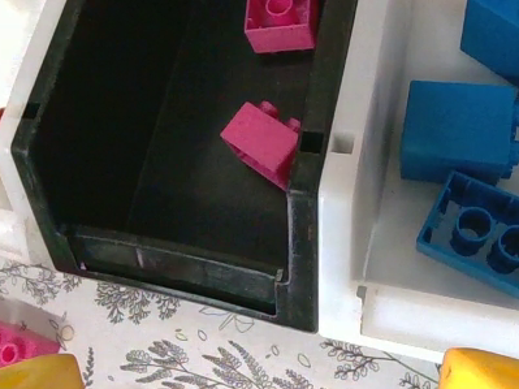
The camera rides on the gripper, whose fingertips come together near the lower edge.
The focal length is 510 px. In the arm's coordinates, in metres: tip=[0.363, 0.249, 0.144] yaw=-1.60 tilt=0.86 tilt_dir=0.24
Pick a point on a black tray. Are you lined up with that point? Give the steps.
Black tray: pixel (181, 165)
Going straight down, the gripper lands at: (350, 381)
Gap right in the picture ≈ -0.076 m
Gap up in the picture ≈ 0.103 m
Picture right, in the arm's axes = (cos(yaw), sin(yaw)) = (cos(-1.60), sin(-1.60)) = (-0.029, -1.000)
Picture up, in the arm's axes = (-sin(yaw), cos(yaw)) = (1.000, -0.029)
Move = gap right * picture right + gap up * picture up = -0.076 * (-0.029, -1.000) + 0.103 * (1.000, -0.029) = (0.105, 0.073) m
Goal = tip + move = (0.363, 0.249) + (0.105, 0.073) = (0.468, 0.322) m
Distance to move = sqrt(0.105^2 + 0.073^2) = 0.128 m
Lined up (within 0.02 m)? 0.128 >= 0.02, so no
